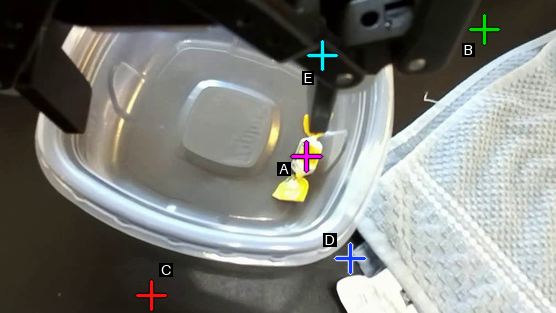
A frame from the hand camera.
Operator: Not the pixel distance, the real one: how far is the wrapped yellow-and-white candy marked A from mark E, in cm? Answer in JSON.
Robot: {"result_cm": 13.7}
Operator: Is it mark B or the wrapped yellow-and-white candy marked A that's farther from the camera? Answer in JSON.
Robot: {"result": "mark B"}
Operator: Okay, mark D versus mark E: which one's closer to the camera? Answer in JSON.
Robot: {"result": "mark E"}
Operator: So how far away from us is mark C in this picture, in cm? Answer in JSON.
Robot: {"result_cm": 22.0}
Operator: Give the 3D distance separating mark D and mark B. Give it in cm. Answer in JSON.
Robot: {"result_cm": 21.7}
